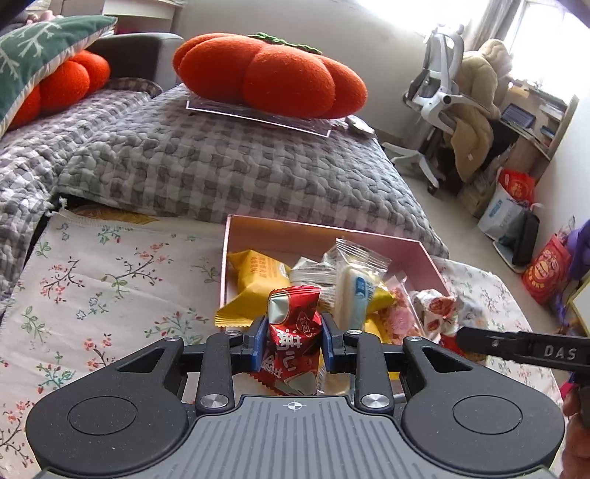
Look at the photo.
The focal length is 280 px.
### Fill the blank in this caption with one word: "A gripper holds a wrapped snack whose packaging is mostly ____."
red

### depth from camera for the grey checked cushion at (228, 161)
Approx. 31.0 cm.

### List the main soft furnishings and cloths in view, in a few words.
orange cushions, green patterned pillow, checked cover, floral cloth

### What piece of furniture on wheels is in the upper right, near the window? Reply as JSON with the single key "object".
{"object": "office chair"}

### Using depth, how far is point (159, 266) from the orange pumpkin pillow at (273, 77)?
Approx. 28.4 cm.

